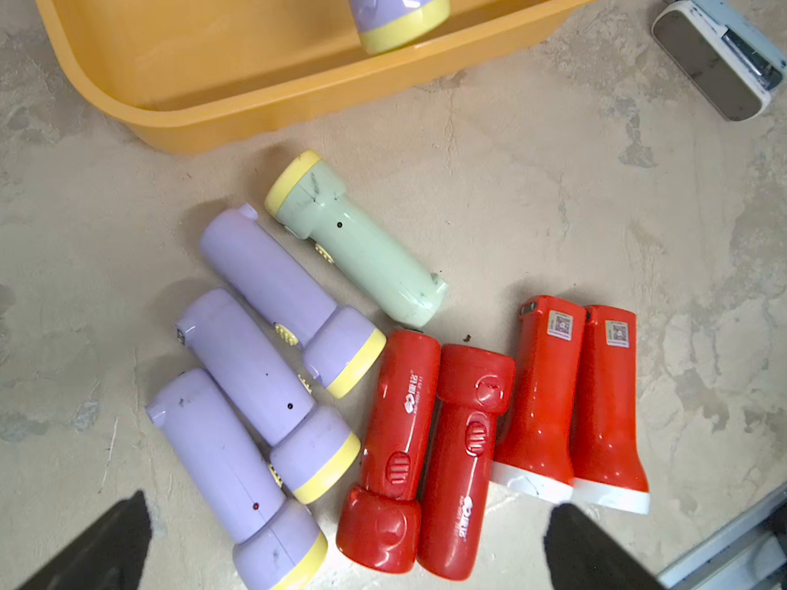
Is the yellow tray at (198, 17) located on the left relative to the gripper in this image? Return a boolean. true
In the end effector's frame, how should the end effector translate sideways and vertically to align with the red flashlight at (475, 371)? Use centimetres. It's 7.0 centimetres right and 6.5 centimetres down in the gripper's frame.
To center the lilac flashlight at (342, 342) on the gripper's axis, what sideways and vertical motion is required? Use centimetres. It's 0.6 centimetres left and 4.5 centimetres down.
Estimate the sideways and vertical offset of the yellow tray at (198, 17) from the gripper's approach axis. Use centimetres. The in-plane displacement from the gripper axis to the yellow tray at (198, 17) amounts to 10.5 centimetres left and 10.8 centimetres up.
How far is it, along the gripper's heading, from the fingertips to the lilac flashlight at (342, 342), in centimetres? Approx. 13.6 centimetres.
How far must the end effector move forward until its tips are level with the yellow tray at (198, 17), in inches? 10.9 inches forward.
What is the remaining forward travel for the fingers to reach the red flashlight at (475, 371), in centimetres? Looks like 13.6 centimetres.
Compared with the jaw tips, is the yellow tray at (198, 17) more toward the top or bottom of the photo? The yellow tray at (198, 17) is closer to the top edge than the jaw tips.
